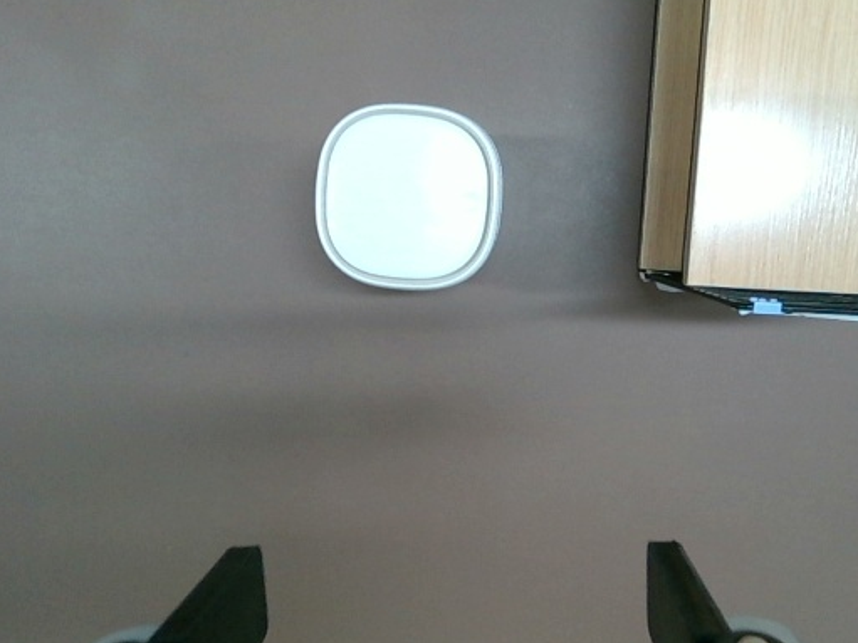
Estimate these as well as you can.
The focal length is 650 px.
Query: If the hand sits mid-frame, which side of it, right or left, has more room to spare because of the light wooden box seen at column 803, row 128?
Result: left
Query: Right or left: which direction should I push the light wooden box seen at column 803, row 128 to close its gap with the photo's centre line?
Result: left
